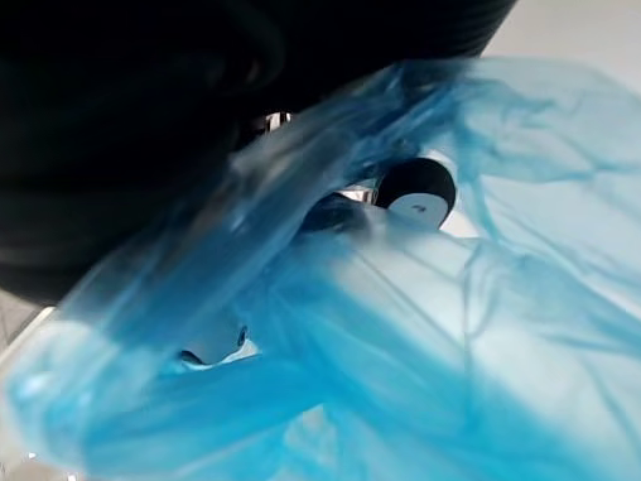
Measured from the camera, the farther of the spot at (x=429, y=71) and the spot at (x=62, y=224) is the spot at (x=62, y=224).
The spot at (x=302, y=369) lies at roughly 8 cm from the camera.
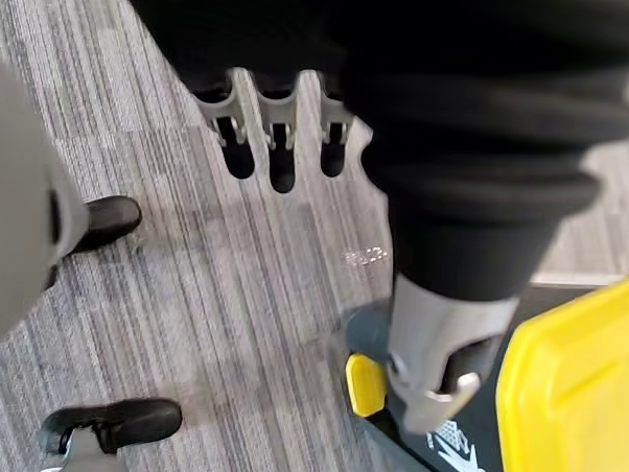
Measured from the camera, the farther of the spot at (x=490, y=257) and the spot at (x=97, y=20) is the spot at (x=97, y=20).
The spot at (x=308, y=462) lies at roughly 62 cm from the camera.
